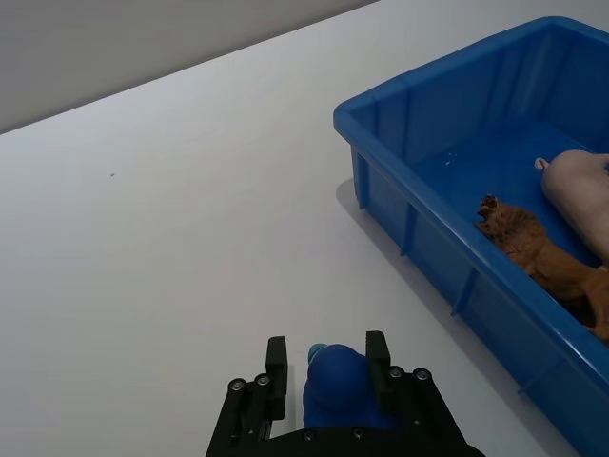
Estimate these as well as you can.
When you look at this picture and think about how far things are from the camera, which would you say is nearer, the table at (190, 239) or the box at (400, 181)? The box.
Distance from camera: which is greater, the spot at (120, 230) or the small blue ball at (335, 386)? The spot at (120, 230).
how far is it the small blue ball at (335, 386) to the box at (400, 181)
Report lengths in cm. No need to be exact. Write numbers in words. Nine centimetres.
